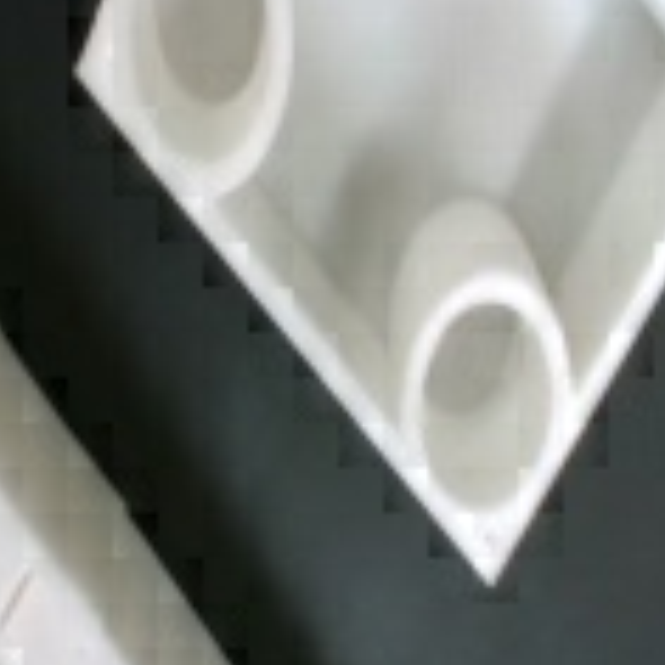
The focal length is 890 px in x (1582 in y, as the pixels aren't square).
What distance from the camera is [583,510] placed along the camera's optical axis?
21.7cm

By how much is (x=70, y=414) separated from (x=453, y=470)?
0.089 meters

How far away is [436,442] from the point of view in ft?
0.631

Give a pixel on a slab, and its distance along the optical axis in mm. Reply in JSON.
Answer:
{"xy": [380, 104], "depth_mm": 190}

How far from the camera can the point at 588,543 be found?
0.219 m

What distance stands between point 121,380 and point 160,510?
2.1 centimetres

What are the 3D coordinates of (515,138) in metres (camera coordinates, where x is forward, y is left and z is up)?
(0.193, -0.038, 0.023)

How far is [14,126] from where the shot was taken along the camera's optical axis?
0.190 m

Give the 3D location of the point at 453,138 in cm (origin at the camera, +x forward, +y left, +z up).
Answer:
(19.2, -2.5, 2.3)

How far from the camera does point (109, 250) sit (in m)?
0.197

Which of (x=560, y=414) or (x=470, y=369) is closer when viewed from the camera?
(x=560, y=414)

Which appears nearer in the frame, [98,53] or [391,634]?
[98,53]

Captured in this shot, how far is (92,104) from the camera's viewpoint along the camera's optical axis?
190mm

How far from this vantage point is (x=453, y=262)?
0.179m

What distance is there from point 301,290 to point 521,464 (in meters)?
0.049

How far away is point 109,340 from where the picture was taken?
20.2 centimetres

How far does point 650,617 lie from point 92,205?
145mm

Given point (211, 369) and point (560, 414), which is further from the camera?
point (211, 369)
